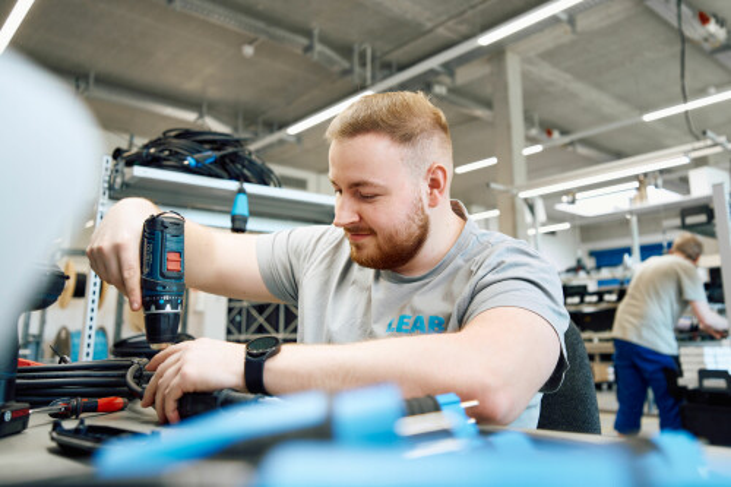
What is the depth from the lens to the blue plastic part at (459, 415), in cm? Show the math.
Opposite edges: (455, 394), (455, 437)
Physical size across the line of sight ~ 3.1 cm
Apparent size = 437 - 394 = 43 px
Focal length ~ 540 px
Depth = focal length * physical size / apparent size = 540 * 3.1 / 43 = 38.9 cm
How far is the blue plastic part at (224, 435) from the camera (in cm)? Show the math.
Opposite edges: (94, 468), (328, 401)
Physical size across the line of sight ~ 10.4 cm
Apparent size = sqrt((328 - 94)**2 + (468 - 401)**2) = 243 px
Depth = focal length * physical size / apparent size = 540 * 10.4 / 243 = 23.1 cm
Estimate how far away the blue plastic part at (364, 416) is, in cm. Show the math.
Opposite edges: (331, 413), (405, 413)
Physical size across the line of sight ~ 3.1 cm
Apparent size = 405 - 331 = 74 px
Depth = focal length * physical size / apparent size = 540 * 3.1 / 74 = 22.6 cm
